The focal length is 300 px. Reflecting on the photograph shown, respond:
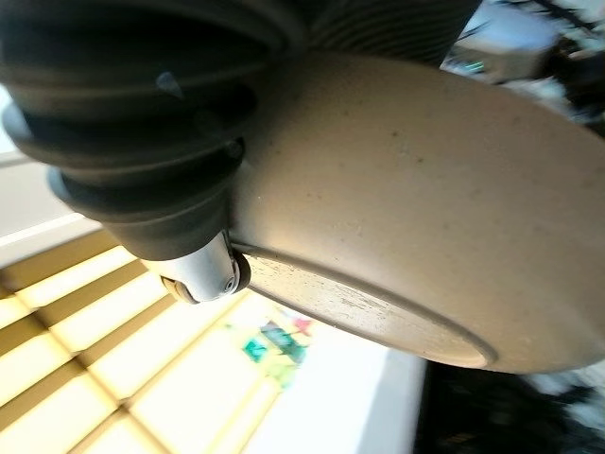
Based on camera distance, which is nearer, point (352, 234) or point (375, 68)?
point (375, 68)

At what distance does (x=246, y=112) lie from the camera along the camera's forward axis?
0.074m

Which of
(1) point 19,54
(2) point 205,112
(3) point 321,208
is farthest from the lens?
(3) point 321,208

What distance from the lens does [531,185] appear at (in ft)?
0.249

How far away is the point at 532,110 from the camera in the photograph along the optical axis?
66 mm

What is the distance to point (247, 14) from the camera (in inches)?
2.05

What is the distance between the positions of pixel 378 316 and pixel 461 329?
7.2cm

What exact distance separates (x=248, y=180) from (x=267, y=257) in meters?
0.038

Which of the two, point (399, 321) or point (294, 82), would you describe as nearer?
point (294, 82)

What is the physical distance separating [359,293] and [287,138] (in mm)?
70

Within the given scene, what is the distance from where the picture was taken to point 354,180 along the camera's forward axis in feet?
0.288

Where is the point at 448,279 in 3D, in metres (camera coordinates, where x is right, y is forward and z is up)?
(0.053, 0.099, -0.013)

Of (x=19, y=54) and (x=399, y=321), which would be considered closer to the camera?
(x=19, y=54)

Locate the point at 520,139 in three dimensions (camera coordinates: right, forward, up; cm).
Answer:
(5.4, 7.0, 2.4)

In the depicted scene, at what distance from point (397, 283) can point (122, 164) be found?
0.296 feet

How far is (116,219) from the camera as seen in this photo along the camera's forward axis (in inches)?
3.34

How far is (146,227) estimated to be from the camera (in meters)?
0.099

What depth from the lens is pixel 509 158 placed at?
0.242ft

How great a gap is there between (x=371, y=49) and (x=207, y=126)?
0.043m

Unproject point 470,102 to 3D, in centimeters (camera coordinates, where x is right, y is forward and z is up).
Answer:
(4.1, 6.8, 3.2)

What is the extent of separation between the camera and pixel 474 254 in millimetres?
91

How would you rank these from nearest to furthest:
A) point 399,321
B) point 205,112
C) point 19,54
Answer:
point 19,54 → point 205,112 → point 399,321

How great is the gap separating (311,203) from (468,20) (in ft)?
0.199
